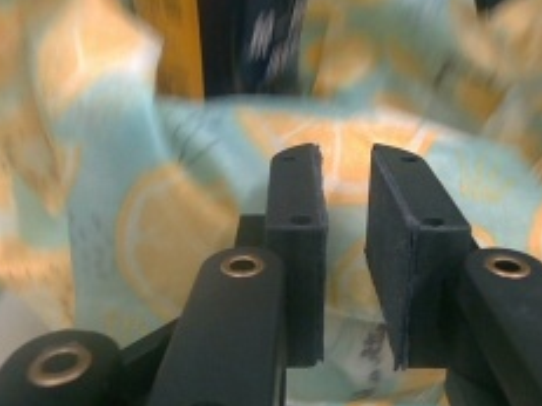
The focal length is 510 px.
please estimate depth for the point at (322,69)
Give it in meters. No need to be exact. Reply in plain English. The point at (322,69) sits 0.20 m from the camera.
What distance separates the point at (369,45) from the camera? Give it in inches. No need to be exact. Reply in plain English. Measured from the camera, the point at (369,45) is 8 in away.
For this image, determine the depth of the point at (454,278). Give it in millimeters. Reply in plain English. Measured from the camera, the point at (454,278) is 76 mm away.
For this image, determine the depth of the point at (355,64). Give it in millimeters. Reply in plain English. Relative to the camera, the point at (355,64) sits at a depth of 200 mm.
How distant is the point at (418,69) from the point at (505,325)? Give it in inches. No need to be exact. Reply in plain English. The actual distance between the point at (505,325) and the point at (418,69) is close to 6 in.
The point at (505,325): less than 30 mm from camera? Nope
